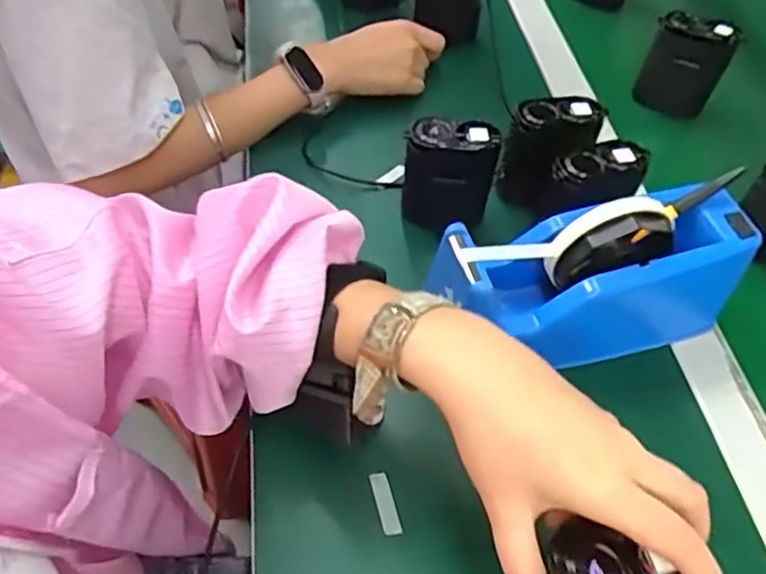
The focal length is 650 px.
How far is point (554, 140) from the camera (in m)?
0.502
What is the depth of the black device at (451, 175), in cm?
50.0
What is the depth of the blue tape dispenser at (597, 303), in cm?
42.4
